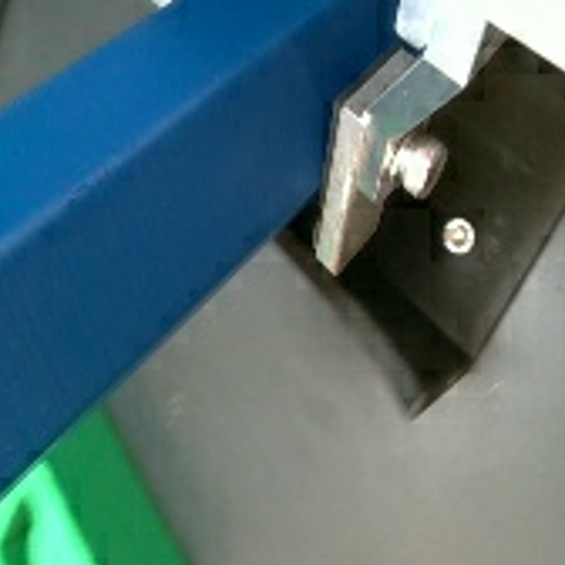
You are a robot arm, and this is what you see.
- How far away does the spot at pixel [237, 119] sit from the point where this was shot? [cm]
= 11.0
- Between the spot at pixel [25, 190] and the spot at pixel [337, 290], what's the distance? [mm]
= 97
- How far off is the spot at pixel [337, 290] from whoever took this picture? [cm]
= 16.1
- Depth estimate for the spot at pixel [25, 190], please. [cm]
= 8.8
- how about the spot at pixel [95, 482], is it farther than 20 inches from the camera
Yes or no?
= No
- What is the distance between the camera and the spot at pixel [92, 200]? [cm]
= 9.1
